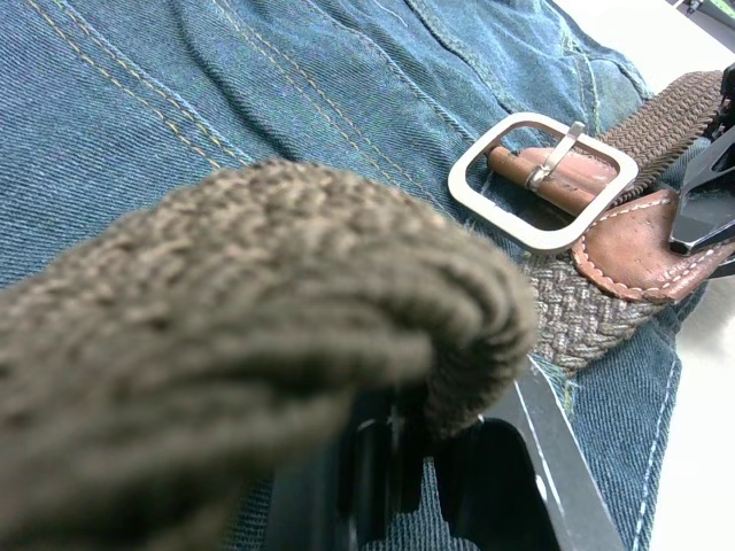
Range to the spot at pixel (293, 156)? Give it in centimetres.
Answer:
Estimated at 13.6 cm.
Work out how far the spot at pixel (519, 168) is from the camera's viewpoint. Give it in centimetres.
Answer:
About 16.2 cm.
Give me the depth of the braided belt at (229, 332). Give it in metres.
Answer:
The camera is 0.041 m from the braided belt at (229, 332).
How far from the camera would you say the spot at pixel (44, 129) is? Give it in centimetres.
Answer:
10.9 cm.
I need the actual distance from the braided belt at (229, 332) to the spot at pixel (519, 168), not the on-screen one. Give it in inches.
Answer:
It comes to 5.7 in.
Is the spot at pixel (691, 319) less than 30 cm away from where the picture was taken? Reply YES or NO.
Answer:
YES
